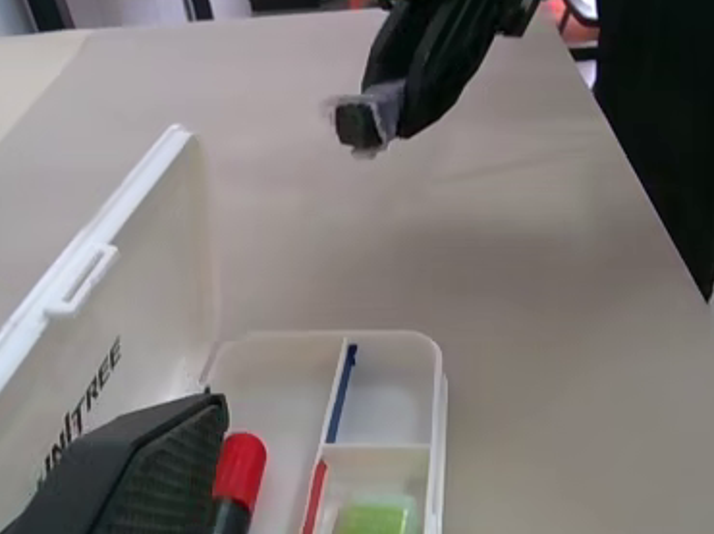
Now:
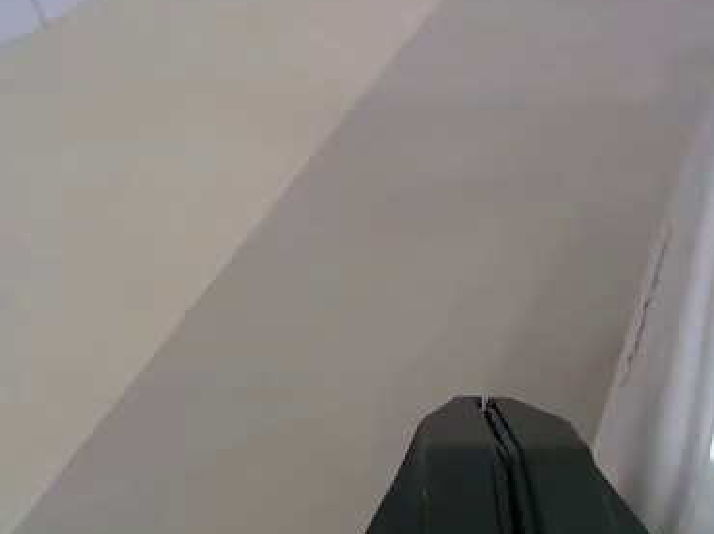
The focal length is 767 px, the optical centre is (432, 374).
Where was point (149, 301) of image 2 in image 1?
out of view
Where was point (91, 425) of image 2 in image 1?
out of view
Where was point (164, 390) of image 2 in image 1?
out of view
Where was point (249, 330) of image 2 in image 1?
out of view
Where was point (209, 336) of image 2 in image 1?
out of view
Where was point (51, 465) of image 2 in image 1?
out of view
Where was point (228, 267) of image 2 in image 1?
out of view
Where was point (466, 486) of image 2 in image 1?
on the gripper
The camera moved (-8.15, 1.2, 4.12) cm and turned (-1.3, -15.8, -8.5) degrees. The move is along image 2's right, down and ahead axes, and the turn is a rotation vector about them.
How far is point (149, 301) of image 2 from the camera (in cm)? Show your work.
Match in image 1: out of view, so can't triangulate
Estimated depth ≈ 30.8 cm
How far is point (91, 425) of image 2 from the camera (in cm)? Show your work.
Match in image 1: out of view, so can't triangulate
Estimated depth ≈ 25.4 cm
